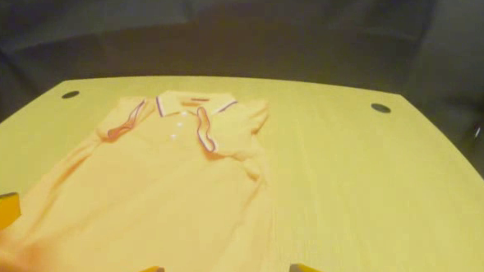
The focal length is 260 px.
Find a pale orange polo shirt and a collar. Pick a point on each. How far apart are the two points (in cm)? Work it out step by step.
Pale orange polo shirt: pixel (154, 196), depth ≈ 33.2 cm
Collar: pixel (176, 102), depth ≈ 55.5 cm
Gap in the image plane ≈ 20.0 cm
Depth gap = 55.5 − 33.2 = 22.3 cm
Distance = √(gap in the image plane² + depth gap²) = √(20.0² + 22.3²) = 30.0 cm
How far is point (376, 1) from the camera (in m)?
0.48
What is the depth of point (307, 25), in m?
0.58
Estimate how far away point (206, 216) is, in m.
0.31
